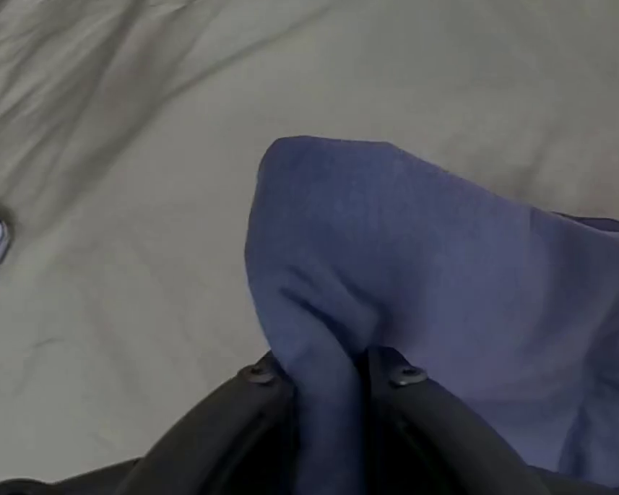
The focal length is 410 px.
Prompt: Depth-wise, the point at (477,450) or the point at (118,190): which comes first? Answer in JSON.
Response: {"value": "point at (477,450)"}

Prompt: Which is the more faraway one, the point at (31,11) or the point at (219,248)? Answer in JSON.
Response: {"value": "point at (31,11)"}

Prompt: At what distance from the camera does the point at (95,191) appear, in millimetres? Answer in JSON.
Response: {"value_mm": 218}

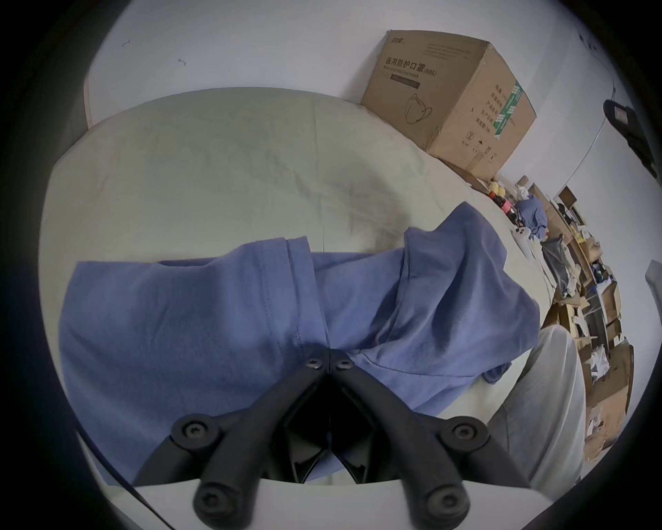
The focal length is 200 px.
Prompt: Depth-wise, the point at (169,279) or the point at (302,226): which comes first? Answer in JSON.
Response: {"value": "point at (169,279)"}

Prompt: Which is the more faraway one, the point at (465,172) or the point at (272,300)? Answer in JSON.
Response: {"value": "point at (465,172)"}

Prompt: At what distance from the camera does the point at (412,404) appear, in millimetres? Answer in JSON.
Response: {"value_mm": 115}

